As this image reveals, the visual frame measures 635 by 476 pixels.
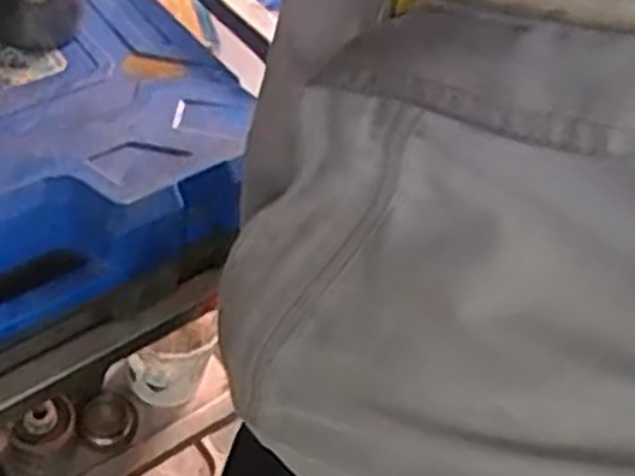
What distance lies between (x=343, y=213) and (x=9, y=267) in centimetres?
38.6

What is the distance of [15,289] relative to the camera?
2.015 ft

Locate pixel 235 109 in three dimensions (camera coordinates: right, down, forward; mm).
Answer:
(-68, -103, 702)

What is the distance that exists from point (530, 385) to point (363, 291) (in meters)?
0.063

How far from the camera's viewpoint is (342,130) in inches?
11.14

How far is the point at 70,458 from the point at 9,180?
0.399 metres

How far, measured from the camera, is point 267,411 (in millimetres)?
371

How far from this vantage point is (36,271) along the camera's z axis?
624 mm

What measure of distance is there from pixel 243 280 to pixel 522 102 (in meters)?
0.187

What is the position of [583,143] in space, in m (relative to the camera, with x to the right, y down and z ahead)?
(0.050, -0.018, 0.179)

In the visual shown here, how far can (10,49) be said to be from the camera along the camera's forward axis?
2.277ft

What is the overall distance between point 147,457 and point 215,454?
29.0cm

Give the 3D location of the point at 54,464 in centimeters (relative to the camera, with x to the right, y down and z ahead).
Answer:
(-27.7, 24.0, 89.2)

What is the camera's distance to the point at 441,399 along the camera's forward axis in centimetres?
31.0

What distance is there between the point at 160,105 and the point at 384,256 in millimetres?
437

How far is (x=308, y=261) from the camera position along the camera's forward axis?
1.087 ft

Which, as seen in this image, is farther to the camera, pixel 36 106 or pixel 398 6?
pixel 36 106

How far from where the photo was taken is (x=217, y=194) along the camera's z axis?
0.680 meters

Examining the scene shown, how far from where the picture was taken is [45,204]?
0.620m
